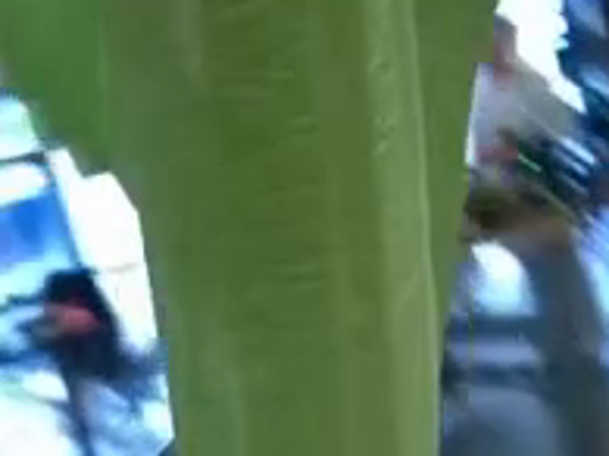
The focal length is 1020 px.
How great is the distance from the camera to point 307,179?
0.236 ft

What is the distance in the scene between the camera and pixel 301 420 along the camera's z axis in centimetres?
7.3

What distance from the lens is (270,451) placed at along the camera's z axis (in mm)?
73

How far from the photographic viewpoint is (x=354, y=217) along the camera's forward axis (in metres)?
0.073

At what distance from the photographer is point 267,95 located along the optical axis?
0.233 ft

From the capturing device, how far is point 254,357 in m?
0.073

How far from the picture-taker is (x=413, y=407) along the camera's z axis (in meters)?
0.077

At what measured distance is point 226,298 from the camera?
0.238 feet

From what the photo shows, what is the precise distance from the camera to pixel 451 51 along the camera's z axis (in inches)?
3.55
